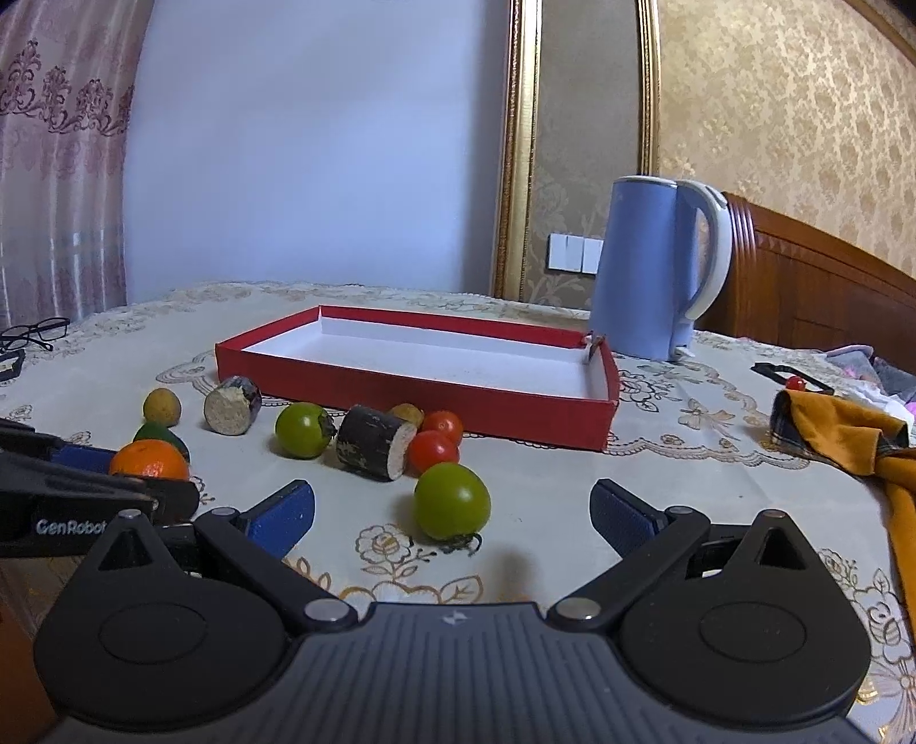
**Question:** How wide is the green tomato at (450, 494) from the gripper's point of view? Measure in centimetres.
**Answer:** The real-world width of the green tomato at (450, 494) is close to 3.3 cm.

**Question:** I need to know which is nearer the camera, the blue kettle or the green tomato at (450, 494).
**Answer:** Of the blue kettle and the green tomato at (450, 494), the shallower in depth is the green tomato.

